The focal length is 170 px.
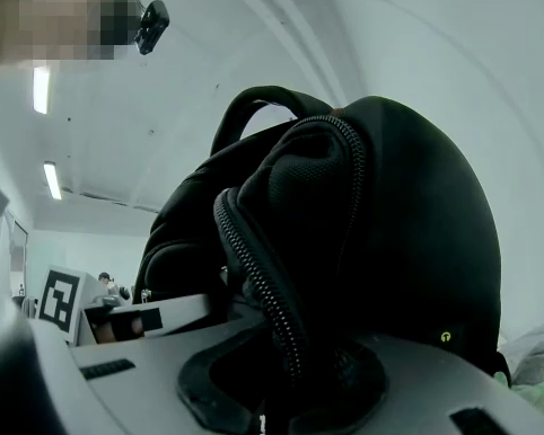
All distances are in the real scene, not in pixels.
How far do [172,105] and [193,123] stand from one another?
40.8 centimetres

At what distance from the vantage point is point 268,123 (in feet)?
8.218

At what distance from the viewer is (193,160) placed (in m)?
3.019

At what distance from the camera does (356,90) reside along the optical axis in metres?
1.750

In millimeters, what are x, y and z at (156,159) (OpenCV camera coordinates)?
(-2066, -1058, 2746)

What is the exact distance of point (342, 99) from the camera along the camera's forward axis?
1595mm

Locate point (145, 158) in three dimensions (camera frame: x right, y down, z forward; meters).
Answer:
(-2.245, -1.072, 2.651)

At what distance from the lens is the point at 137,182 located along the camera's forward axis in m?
3.151

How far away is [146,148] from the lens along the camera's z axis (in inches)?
96.75

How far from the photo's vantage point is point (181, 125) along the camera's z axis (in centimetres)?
225.7

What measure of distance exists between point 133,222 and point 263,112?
412.7 cm

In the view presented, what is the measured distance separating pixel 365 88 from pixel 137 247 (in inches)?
212.96

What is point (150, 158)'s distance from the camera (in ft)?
8.803

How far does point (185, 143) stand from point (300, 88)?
6.349 ft

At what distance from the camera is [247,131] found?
8.588 feet

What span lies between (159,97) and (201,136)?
87.6cm

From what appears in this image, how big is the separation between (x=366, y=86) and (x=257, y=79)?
4.090ft

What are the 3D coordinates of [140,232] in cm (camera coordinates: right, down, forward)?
(-348.5, 32.9, 398.6)
